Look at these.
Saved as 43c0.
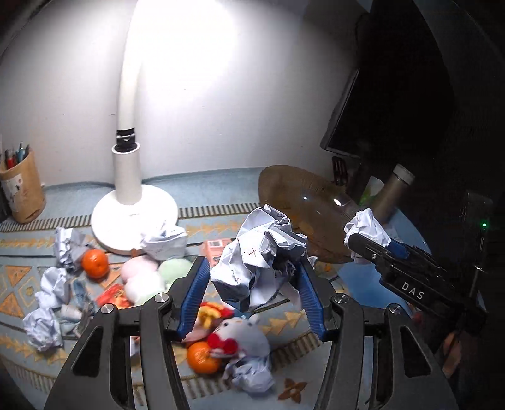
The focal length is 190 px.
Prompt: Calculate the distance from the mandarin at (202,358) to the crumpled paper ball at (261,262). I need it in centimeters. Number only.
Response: 14.4

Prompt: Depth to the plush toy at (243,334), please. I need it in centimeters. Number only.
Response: 16.2

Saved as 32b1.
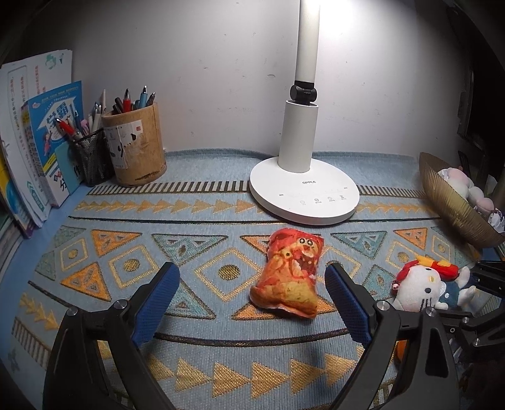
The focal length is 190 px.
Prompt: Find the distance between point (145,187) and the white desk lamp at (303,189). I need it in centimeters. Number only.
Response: 23.5

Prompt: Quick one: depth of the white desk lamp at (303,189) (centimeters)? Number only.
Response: 24.3

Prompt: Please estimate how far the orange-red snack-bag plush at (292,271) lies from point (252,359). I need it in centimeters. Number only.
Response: 7.4

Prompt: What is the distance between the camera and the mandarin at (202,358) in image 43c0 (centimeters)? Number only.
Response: 15.1

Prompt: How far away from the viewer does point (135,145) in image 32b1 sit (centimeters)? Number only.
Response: 23.3

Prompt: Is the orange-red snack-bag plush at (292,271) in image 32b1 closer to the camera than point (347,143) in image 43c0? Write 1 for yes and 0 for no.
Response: 1

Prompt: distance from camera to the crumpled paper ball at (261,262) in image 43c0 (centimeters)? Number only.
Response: 9.9

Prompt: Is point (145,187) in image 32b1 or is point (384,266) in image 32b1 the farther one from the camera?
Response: point (145,187) in image 32b1

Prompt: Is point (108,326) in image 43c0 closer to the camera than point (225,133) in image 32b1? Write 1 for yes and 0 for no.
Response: 1

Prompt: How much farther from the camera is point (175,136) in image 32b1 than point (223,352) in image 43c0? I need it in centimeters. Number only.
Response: 17.3

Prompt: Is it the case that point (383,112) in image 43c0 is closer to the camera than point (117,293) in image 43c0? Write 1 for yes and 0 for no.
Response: 0

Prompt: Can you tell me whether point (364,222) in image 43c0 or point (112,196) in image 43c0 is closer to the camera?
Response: point (364,222) in image 43c0

